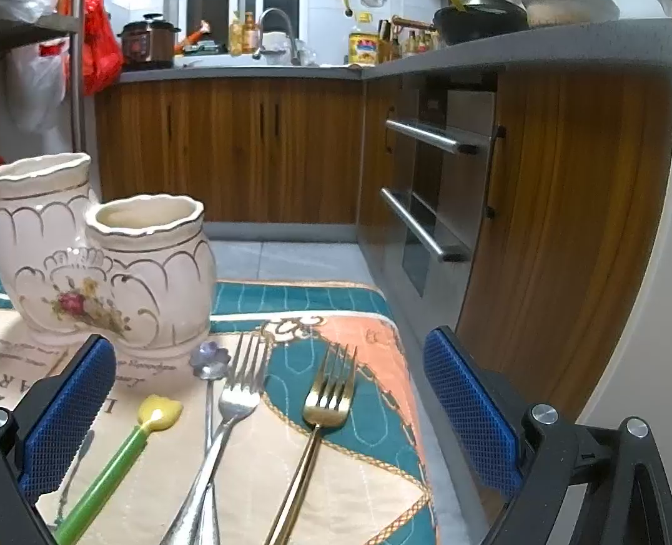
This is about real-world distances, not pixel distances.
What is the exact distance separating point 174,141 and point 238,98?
13.32 inches

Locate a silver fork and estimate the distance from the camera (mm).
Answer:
(207,466), 172 mm

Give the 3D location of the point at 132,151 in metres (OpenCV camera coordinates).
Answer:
(-0.890, -0.527, 1.466)

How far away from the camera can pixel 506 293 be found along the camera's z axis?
55.7 centimetres

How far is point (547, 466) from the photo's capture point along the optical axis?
5.9 centimetres

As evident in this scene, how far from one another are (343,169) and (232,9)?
1236 mm

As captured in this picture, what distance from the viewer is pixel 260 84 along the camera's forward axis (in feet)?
4.659

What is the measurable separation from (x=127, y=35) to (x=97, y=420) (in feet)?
5.913

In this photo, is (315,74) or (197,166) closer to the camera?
(315,74)

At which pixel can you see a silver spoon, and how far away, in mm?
[209, 359], 239 mm

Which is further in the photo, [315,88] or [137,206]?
[315,88]

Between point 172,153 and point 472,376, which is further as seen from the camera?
point 172,153

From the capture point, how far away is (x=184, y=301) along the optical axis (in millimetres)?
228

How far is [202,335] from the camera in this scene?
26.1cm

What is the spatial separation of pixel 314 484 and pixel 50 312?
8.06 inches

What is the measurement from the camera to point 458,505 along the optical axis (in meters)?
0.601

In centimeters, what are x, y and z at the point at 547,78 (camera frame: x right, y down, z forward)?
(29.2, -24.0, 40.4)

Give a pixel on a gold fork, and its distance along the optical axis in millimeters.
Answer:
(307, 459), 183 millimeters

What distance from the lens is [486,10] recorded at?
82.2cm

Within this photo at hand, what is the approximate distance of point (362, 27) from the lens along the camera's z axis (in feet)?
5.486

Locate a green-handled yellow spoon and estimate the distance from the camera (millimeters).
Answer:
(121, 459), 158 millimeters
